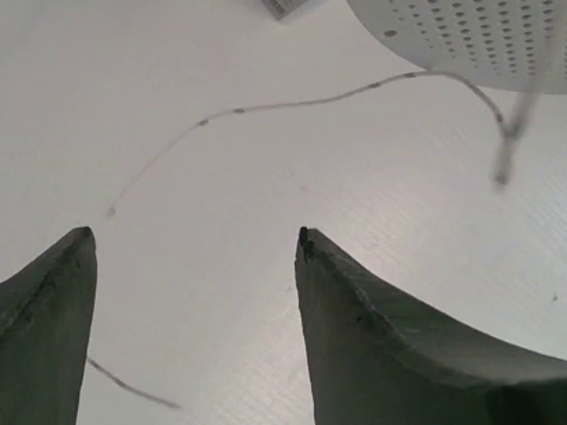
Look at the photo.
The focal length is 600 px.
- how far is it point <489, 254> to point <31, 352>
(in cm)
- 35.8 cm
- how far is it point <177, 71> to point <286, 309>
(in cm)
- 14.5 cm
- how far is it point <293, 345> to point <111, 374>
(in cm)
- 10.2 cm
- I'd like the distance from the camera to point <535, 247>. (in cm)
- 42.1 cm
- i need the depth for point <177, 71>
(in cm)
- 31.5 cm
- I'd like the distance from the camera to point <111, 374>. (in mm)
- 300 mm
